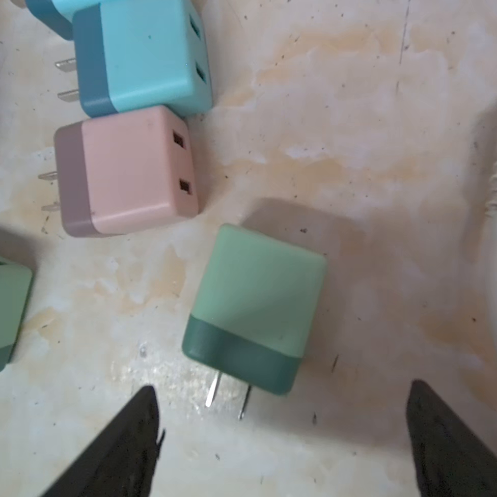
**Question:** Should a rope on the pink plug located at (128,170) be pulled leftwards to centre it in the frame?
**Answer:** no

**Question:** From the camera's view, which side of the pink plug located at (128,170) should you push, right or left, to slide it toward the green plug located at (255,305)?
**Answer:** left

